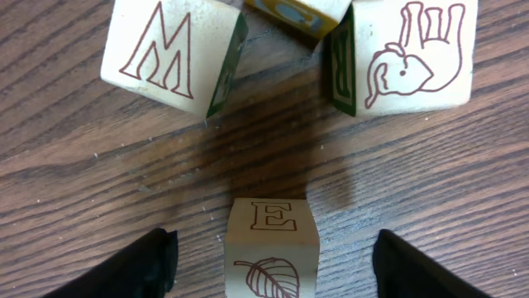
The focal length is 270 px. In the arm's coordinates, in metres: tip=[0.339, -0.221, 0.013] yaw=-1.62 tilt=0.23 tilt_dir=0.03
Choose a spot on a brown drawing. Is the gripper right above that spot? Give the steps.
Brown drawing: at (417, 64)
Spot straight below the gripper: (262, 244)
Error right in the image ≈ 0.040 m
Error up in the image ≈ 0.060 m
Image right, in the arm's axes = (cos(yaw), sin(yaw)) = (cos(-1.62), sin(-1.62)) = (-0.049, -0.999)
Image up, in the arm's axes = (-sin(yaw), cos(yaw)) = (0.999, -0.049)
Move = error right * image right + error up * image up = 0.040 * (-0.049, -0.999) + 0.060 * (0.999, -0.049) = (0.058, -0.043) m
Target = tip + move = (0.339, -0.221) + (0.058, -0.043) = (0.397, -0.264) m
Distance to move = sqrt(0.058^2 + (-0.043)^2) = 0.072 m
Lined up (within 0.02 m)? 0.072 >= 0.02, so no
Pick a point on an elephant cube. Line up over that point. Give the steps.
Elephant cube: at (402, 40)
Spot straight below the gripper: (262, 244)
Error right in the image ≈ 0.036 m
Error up in the image ≈ 0.067 m
Image right, in the arm's axes = (cos(yaw), sin(yaw)) = (cos(-1.62), sin(-1.62)) = (-0.049, -0.999)
Image up, in the arm's axes = (-sin(yaw), cos(yaw)) = (0.999, -0.049)
Move = error right * image right + error up * image up = 0.036 * (-0.049, -0.999) + 0.067 * (0.999, -0.049) = (0.065, -0.039) m
Target = tip + move = (0.339, -0.221) + (0.065, -0.039) = (0.404, -0.260) m
Distance to move = sqrt(0.065^2 + (-0.039)^2) = 0.076 m
Already lined up (within 0.02 m)? 0.076 >= 0.02, so no
